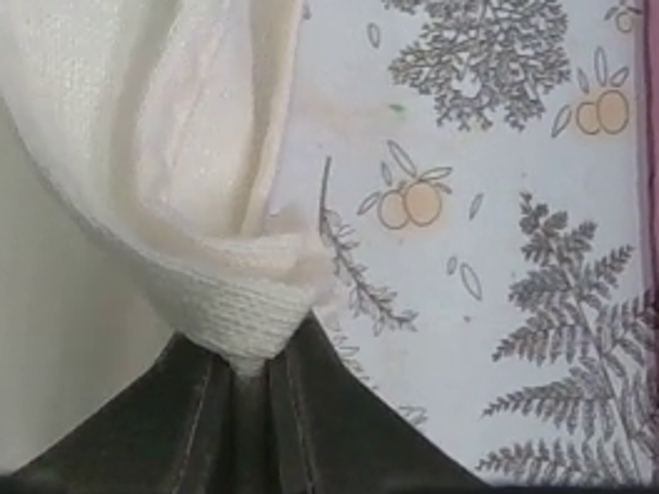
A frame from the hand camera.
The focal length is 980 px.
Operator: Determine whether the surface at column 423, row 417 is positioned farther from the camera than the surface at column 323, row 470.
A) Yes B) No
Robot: A
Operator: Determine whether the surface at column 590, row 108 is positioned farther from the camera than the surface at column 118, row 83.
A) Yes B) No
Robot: A
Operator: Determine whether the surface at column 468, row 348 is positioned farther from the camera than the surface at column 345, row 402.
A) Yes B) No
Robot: A
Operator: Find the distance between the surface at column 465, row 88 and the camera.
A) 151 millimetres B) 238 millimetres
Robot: B
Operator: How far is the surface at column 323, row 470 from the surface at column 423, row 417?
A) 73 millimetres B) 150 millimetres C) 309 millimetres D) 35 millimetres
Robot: B
